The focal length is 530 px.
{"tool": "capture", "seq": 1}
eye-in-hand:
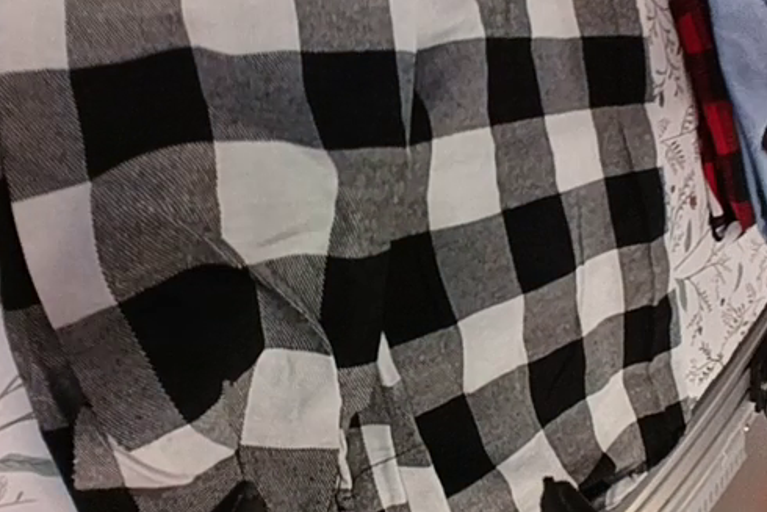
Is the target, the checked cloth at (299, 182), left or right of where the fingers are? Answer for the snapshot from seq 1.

left

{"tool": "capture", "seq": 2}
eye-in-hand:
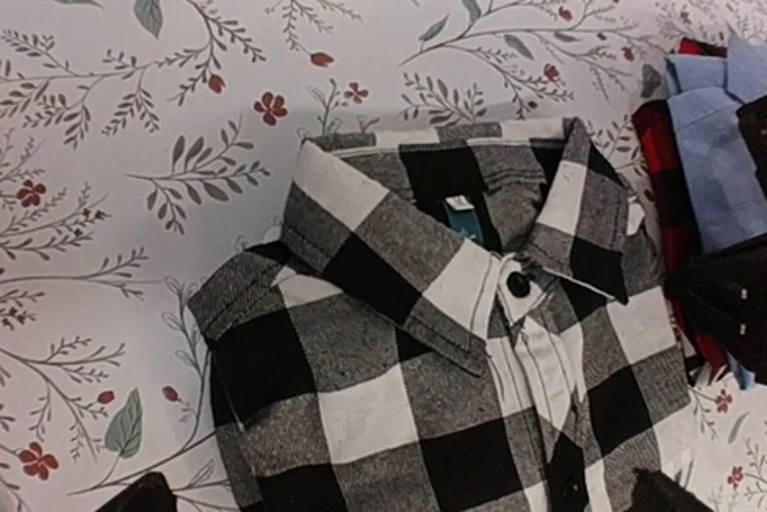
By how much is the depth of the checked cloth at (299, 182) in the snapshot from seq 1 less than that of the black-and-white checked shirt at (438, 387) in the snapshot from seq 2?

5.7cm

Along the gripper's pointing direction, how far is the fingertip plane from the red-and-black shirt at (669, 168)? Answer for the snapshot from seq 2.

around 23.7cm

